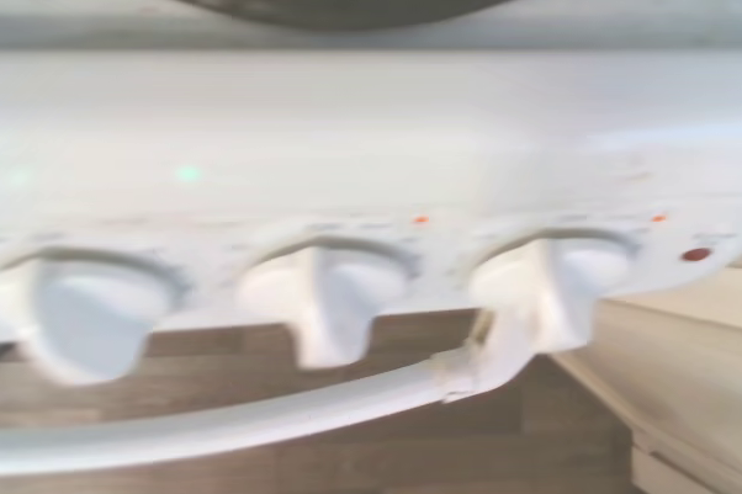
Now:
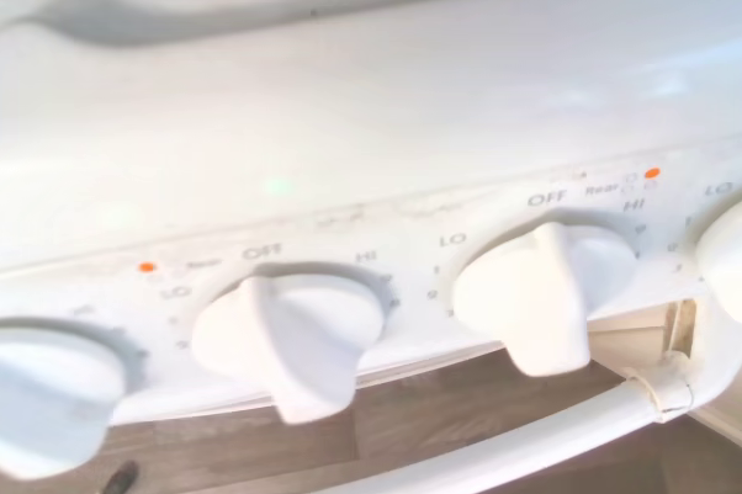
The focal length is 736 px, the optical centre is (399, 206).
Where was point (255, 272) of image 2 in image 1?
[41, 253]
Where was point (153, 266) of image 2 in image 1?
out of view
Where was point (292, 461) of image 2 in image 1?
[168, 349]
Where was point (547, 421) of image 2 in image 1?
[348, 386]
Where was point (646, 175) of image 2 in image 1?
[414, 221]
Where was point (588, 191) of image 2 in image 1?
[363, 226]
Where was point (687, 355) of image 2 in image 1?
[480, 349]
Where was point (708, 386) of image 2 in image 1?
[491, 377]
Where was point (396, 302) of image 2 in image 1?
[189, 286]
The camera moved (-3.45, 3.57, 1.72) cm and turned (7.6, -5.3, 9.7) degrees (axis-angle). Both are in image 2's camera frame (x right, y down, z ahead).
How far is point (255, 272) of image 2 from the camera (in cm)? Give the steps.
Same point in image 1: (41, 253)
Lens distortion: small
Without the rotation = (41, 253) rotated by (-7.6, 5.3, -9.7) degrees = (135, 402)
Shift in y = 402 - 272 = 130 px
Pixels from centre = 402 - 206 = 196 px
Depth = (focal length × move down - pixels from centre × move ahead) / shift = (736 × 3.57 - 196 × 1.72) / 130 = (2627.52 - 337.12) / 130 = 2290.4 / 130 = 17.6 cm
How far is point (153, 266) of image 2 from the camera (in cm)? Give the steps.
Same point in image 1: out of view, so can't triangulate
Depth ≈ 17.2 cm
